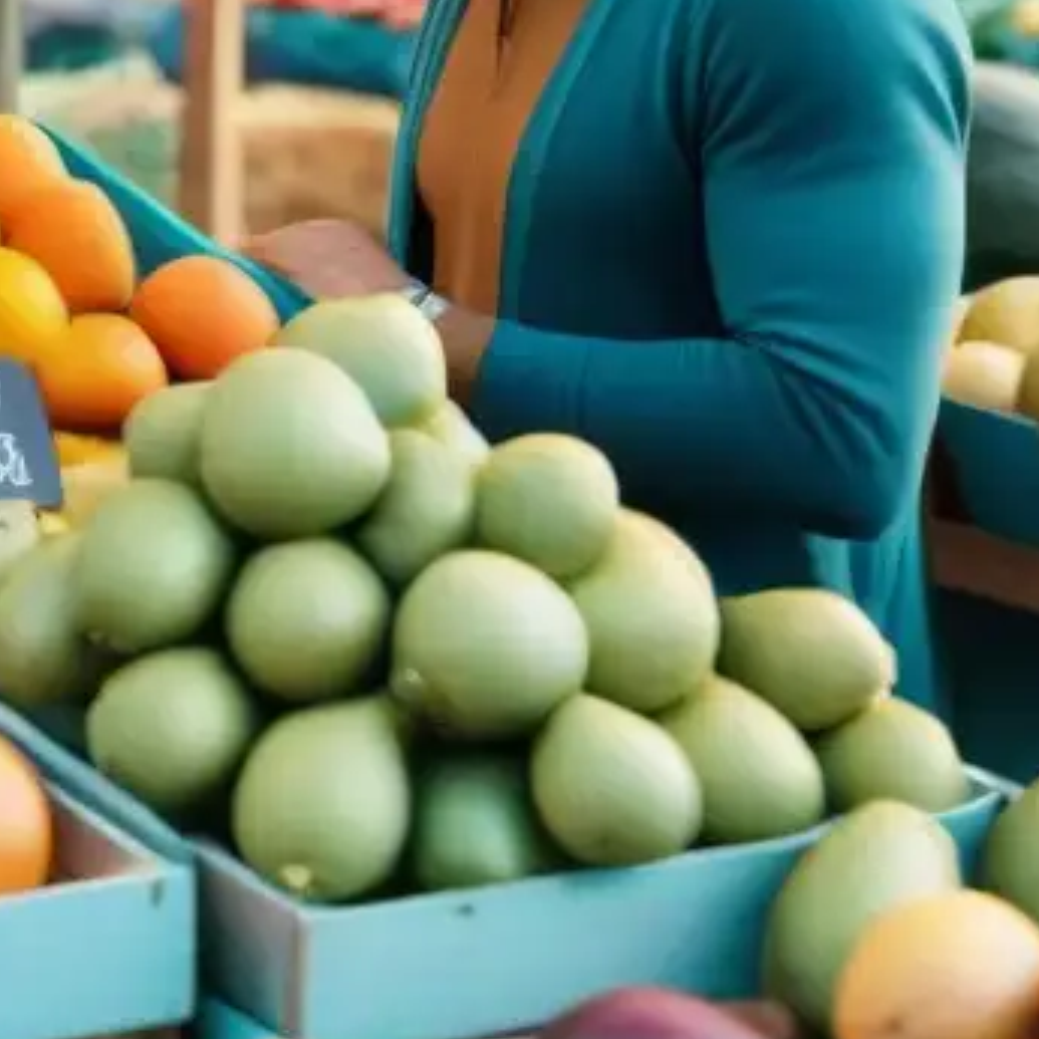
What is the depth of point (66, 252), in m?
2.84
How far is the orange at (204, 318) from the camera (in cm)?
272.3
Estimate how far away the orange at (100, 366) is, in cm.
265.4
